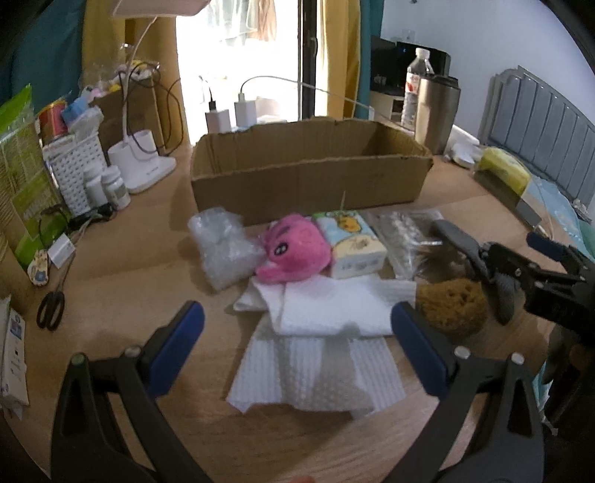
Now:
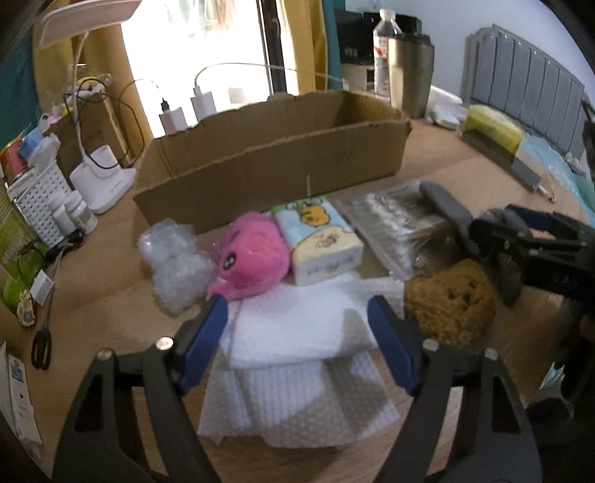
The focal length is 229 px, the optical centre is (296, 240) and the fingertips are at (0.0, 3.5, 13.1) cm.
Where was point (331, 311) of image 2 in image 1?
[359, 301]
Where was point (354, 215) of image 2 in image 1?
[378, 226]
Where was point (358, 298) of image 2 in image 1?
[379, 294]
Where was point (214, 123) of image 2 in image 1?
[262, 131]
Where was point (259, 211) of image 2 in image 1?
[302, 214]
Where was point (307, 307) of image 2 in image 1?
[340, 295]
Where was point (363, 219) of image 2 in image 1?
[384, 230]
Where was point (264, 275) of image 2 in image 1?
[312, 262]
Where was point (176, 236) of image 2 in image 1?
[228, 223]
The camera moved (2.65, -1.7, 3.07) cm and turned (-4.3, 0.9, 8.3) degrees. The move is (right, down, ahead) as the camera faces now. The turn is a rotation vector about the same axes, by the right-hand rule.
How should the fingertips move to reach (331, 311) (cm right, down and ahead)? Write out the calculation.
In image 1: (359, 301)
Lens distortion: small
With the camera's turn undone = (359, 301) rotated by (4.3, -0.9, -8.3) degrees = (361, 274)
Shift in y = 274 - 311 = -37 px
Pixels from centre = 274 - 240 = 34 px
Depth = (focal length * move down - pixels from centre * move ahead) / shift = (229 * (-1.7) - 34 * 3.07) / (-37) = (-389.3 - 104.38) / (-37) = -493.68 / (-37) = 13.3 cm
Right of the camera ~ 2.2 cm
Down from the camera ~ 4.3 cm
Offset = (right, down, depth) - fingertips = (2.2, 4.3, 13.3) - (0.0, 3.5, 13.1) = (2.2, 0.8, 0.2) cm
If I closed now, would that point be between the fingertips? maybe
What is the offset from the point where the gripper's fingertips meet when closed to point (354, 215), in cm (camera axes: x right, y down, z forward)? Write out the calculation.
In image 1: (378, 226)
Lens distortion: too large to triangulate
Depth by eye ~ 16.4 cm
Right of the camera = (x - centre x) * depth / focal length = (354 - 296) * 16.4 / 229 = 4.2 cm
Down from the camera = (y - centre y) * depth / focal length = (215 - 240) * 16.4 / 229 = -1.8 cm
Offset = (right, down, depth) - fingertips = (4.2, -1.8, 16.4) - (0.0, 3.5, 13.1) = (4.2, -5.3, 3.3) cm
If I closed now, would that point be between the fingertips? no
